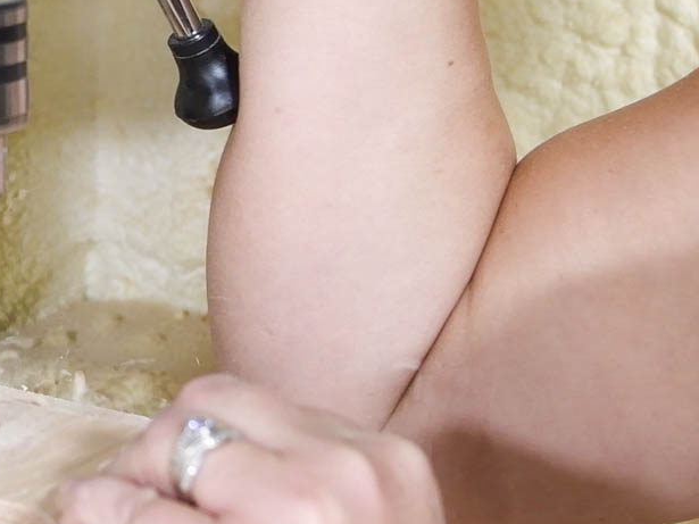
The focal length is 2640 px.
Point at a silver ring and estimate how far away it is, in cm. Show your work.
Pixel: (194, 452)
Opposite edges: (174, 493), (214, 421)
Span in pixels = sqrt((214 - 174)^2 + (493 - 421)^2) = 82 px
True span: about 1.8 cm
Distance from the camera = focal length * true span / span in pixels = 2640 * 1.8 / 82 = 58.0 cm
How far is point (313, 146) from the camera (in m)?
0.83
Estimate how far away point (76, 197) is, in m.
1.35
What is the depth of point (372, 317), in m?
0.85
